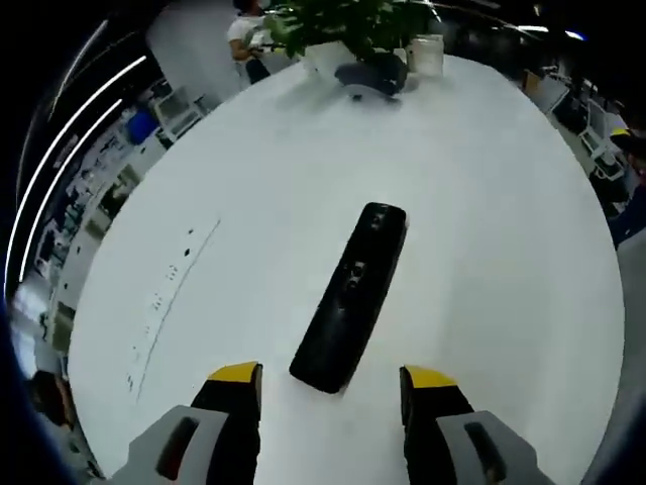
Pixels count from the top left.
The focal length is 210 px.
Estimate the camera-relative 3D coordinates of the long black remote control. Units: inches. Axes: x right, y down, z forward.
(0.5, 1.0, 5.9)

